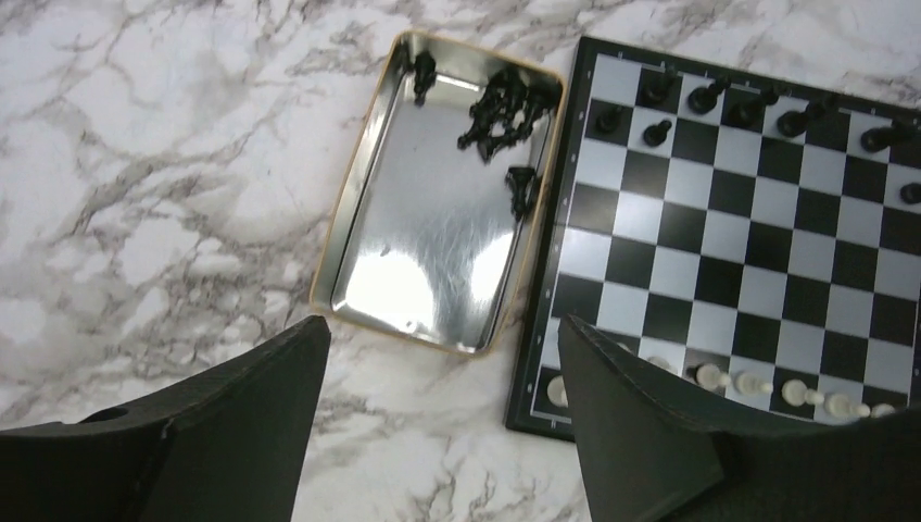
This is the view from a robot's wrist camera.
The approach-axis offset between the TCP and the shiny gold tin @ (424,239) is 0.148 m.
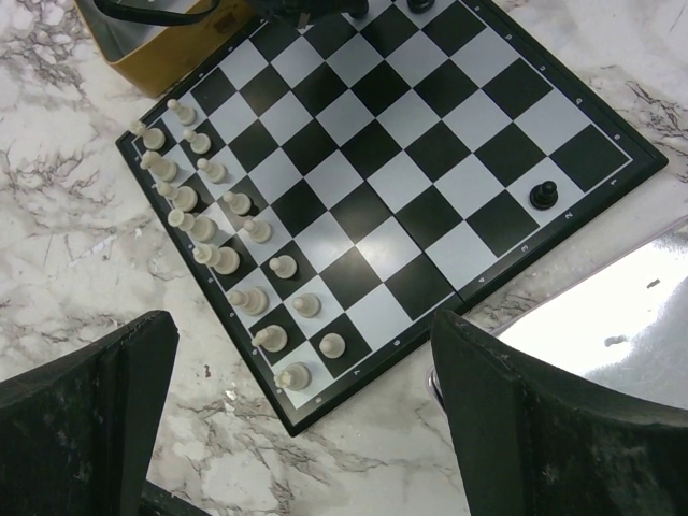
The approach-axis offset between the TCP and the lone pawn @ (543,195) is 0.124 m.
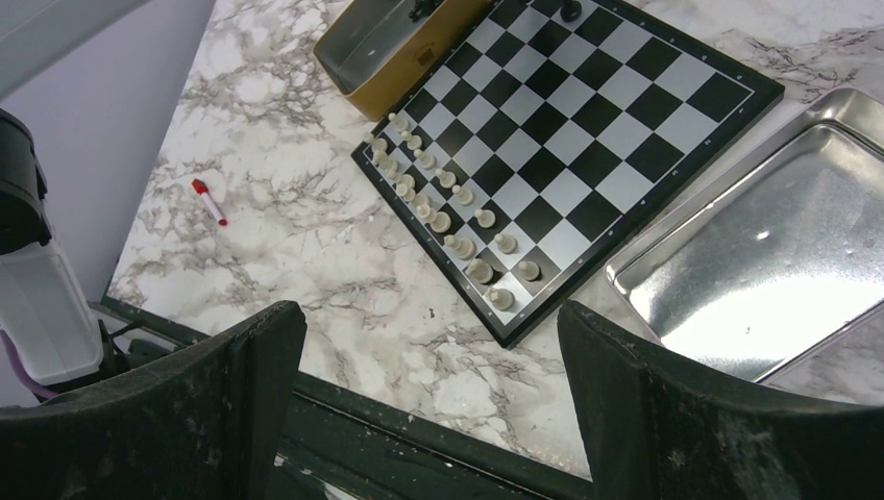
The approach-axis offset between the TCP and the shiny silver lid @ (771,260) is 0.112 m.
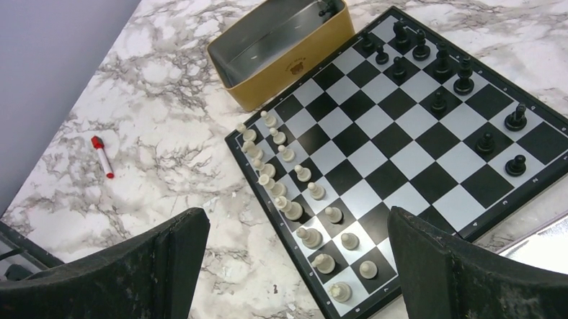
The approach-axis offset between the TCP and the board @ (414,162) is 0.129 m.
